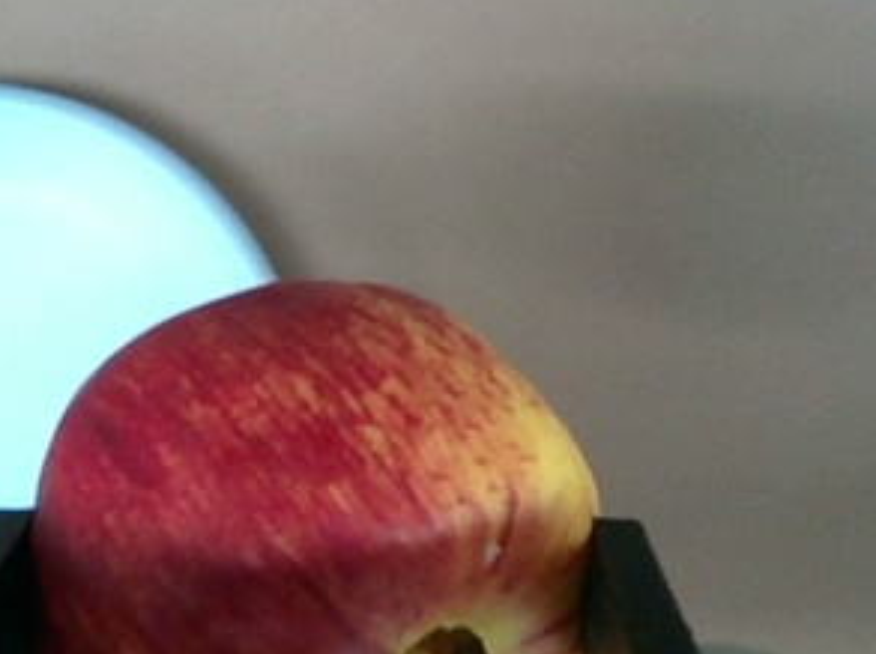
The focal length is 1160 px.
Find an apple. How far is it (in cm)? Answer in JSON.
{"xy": [309, 568], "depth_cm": 12.7}
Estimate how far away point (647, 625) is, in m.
0.127
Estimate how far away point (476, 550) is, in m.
0.134
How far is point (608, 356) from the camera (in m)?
0.399
